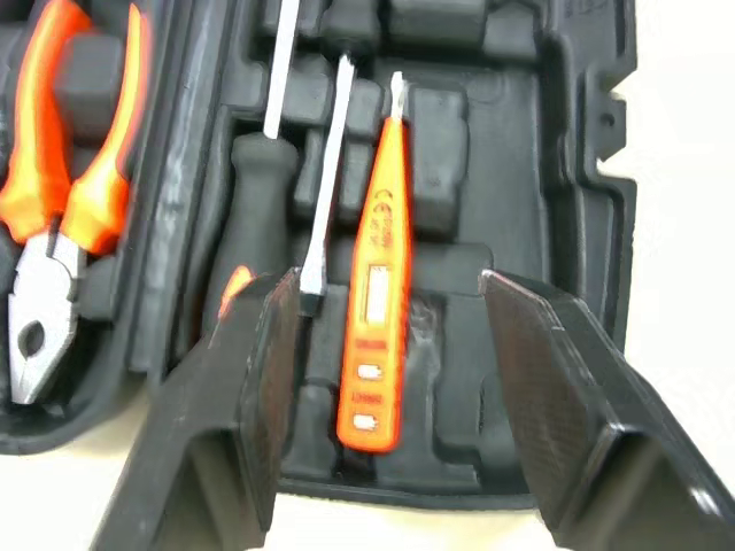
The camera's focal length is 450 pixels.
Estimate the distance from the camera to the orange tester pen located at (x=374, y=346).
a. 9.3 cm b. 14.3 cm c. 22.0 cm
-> b.
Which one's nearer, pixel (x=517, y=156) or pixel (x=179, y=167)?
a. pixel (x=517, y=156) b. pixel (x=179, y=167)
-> b.
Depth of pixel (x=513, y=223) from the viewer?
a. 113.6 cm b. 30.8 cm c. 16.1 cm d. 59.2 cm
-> c.
